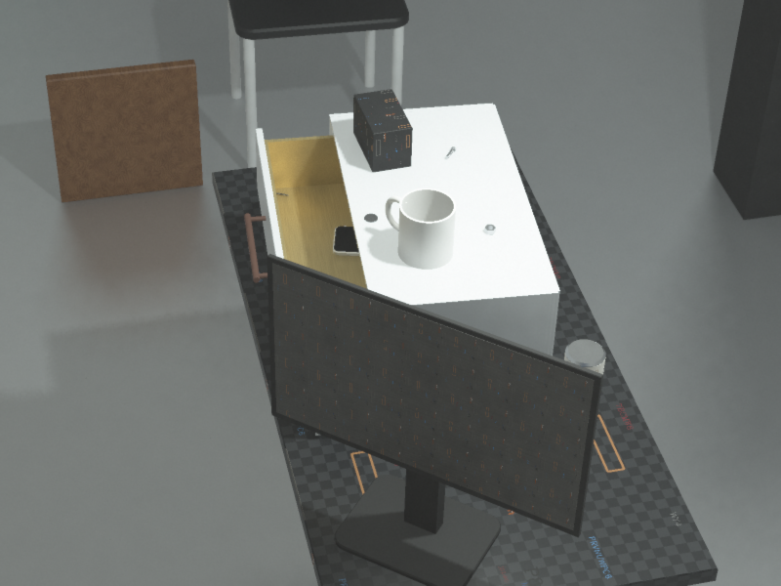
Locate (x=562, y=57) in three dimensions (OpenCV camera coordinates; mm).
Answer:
(505, -690, 5021)

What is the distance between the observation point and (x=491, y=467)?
96.72 inches

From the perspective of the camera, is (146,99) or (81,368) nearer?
(81,368)

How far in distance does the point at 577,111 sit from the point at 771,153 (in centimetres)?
67.3

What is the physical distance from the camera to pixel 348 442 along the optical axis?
2.581 m

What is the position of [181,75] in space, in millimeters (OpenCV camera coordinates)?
(-522, -541, 4271)

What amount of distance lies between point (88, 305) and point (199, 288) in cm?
27.1

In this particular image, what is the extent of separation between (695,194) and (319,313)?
2.295 meters

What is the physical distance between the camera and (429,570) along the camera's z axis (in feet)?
8.425

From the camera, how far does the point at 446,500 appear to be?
2.677 m

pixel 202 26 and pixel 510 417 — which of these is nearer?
pixel 510 417

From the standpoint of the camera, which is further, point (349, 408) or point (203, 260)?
point (203, 260)

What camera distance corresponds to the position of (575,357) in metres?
2.767

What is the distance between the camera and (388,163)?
9.377ft

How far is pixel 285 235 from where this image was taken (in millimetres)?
2945

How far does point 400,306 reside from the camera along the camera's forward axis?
2354mm

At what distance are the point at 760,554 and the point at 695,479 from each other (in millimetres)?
238
